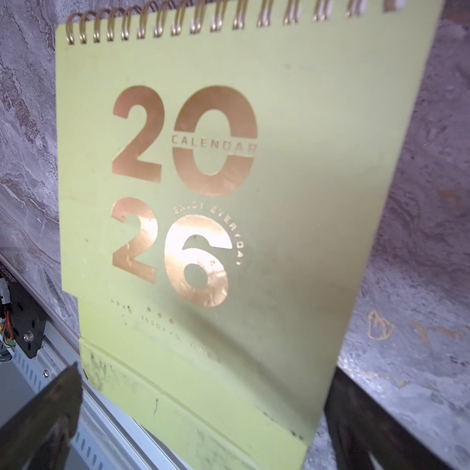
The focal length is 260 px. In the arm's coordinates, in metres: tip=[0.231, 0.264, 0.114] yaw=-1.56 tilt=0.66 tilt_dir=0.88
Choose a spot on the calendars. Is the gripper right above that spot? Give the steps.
Calendars: pixel (227, 183)
Where the gripper would land: (220, 358)
Error right in the picture ~ 0.007 m
Error up in the picture ~ 0.066 m
Picture right, in the arm's axes = (cos(yaw), sin(yaw)) = (cos(-1.56), sin(-1.56)) = (0.011, -1.000)
Picture up, in the arm's axes = (-sin(yaw), cos(yaw)) = (1.000, 0.011)
Move = error right * picture right + error up * picture up = 0.007 * (0.011, -1.000) + 0.066 * (1.000, 0.011) = (0.066, -0.006) m
New position = tip + move = (0.231, 0.264) + (0.066, -0.006) = (0.297, 0.258) m
Distance to move = sqrt(0.066**2 + (-0.006)**2) = 0.066 m
Lined up (within 0.02 m)? 0.066 >= 0.02, so no
